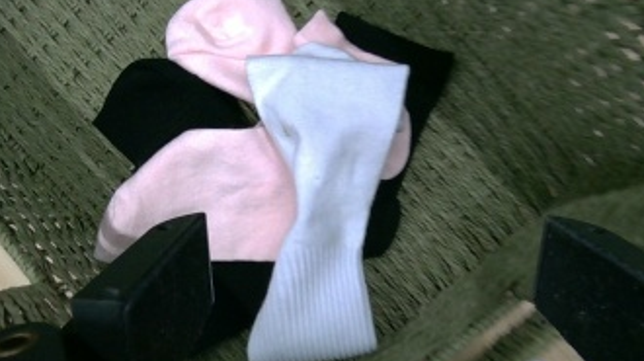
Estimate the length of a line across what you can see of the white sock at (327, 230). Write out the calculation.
Physical span: about 16.3 cm
Endpoints: (327, 47), (327, 358)
Span in the image = 358 - 47 = 311 px
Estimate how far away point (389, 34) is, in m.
0.244
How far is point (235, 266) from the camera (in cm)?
25.6
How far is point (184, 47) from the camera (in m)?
0.247
